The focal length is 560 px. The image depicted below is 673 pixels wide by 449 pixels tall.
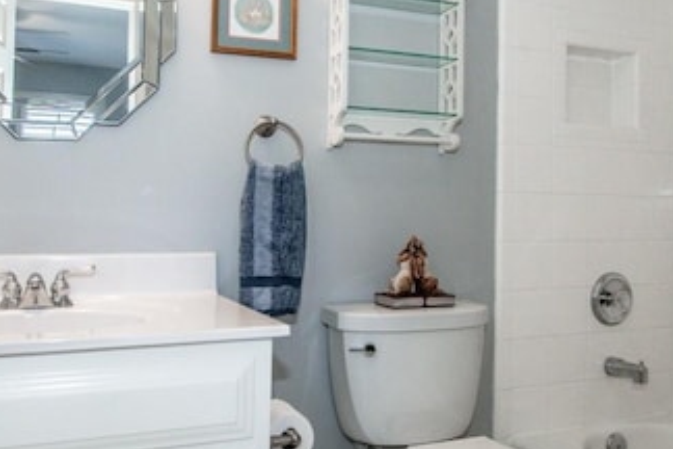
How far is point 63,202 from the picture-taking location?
1.29 m

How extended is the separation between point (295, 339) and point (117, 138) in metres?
0.70

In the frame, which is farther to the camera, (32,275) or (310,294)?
(310,294)

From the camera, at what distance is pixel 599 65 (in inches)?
79.6

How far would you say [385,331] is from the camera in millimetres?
1404

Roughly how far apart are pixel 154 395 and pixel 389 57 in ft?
3.78

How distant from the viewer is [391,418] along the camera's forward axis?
141 cm

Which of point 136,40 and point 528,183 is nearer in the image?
point 136,40

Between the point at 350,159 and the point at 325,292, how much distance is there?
38 centimetres

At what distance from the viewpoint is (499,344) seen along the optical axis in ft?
5.76

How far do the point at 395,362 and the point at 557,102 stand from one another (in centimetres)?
100

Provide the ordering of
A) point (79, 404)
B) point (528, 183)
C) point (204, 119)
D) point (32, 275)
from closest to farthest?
1. point (79, 404)
2. point (32, 275)
3. point (204, 119)
4. point (528, 183)

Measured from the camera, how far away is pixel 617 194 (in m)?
1.95

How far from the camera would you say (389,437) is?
4.67 ft

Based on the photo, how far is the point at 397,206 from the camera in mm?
1650

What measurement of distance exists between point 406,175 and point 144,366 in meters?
1.01

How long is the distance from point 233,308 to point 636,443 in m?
1.43

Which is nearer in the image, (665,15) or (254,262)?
(254,262)

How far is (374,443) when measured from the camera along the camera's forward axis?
4.67 ft

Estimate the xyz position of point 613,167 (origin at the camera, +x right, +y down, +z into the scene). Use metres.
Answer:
(0.89, -0.18, 1.94)

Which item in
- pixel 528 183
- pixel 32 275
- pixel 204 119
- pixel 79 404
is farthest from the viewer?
pixel 528 183

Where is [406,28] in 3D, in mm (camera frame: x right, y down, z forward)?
(191, -563, 1668)

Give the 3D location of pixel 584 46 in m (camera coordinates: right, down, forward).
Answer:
(0.79, -0.57, 1.92)
